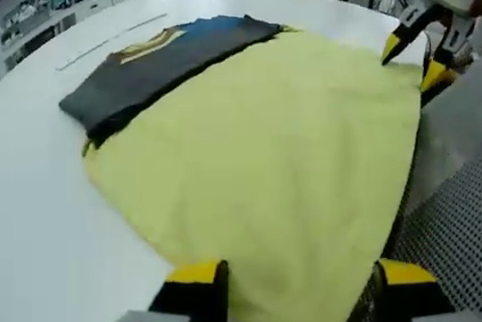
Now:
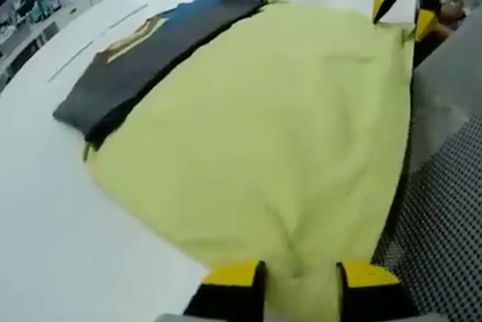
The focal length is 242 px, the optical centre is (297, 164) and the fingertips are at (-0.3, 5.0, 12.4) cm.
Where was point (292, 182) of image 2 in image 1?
[289, 209]
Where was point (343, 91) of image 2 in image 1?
[348, 126]
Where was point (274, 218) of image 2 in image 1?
[267, 244]
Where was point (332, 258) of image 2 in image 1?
[322, 288]
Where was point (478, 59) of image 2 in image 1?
[481, 103]
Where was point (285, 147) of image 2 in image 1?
[286, 175]
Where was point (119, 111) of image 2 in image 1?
[124, 113]
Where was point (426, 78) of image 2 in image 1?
[430, 119]
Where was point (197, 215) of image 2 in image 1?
[190, 229]
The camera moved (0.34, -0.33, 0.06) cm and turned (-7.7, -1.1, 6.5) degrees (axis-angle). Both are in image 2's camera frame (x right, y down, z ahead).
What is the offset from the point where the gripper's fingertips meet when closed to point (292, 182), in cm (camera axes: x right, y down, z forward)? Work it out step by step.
In image 1: (289, 209)
Lens distortion: small
With the camera's turn undone = (289, 209) rotated by (7.7, 1.1, -6.5) degrees = (297, 176)
Disparity in y = 176 - 182 = -6 px, too small to triangulate
Depth ≈ 15.8 cm
Right of the camera = (x - centre x) * depth / focal length = (292 - 297) * 15.8 / 242 = -0.3 cm
Down from the camera = (y - centre y) * depth / focal length = (182 - 164) * 15.8 / 242 = 1.2 cm
From the fingertips = (right, down, depth) - fingertips = (-0.3, 1.2, 15.8) - (-0.3, 5.0, 12.4) = (0.0, -3.8, 3.4) cm
Between the fingers? no
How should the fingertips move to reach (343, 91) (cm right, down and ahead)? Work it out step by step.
In image 1: (348, 126)
Lens distortion: small
With the camera's turn undone = (348, 126) rotated by (7.7, 1.1, -6.5) degrees = (348, 85)
Disparity in y = 85 - 91 = -6 px, too small to triangulate
Depth ≈ 20.8 cm
Right of the camera ≈ 4.1 cm
Down from the camera ≈ -6.5 cm
From the fingertips = (right, down, depth) - fingertips = (4.1, -6.5, 20.8) - (-0.3, 5.0, 12.4) = (4.4, -11.5, 8.4) cm
Between the fingers? no
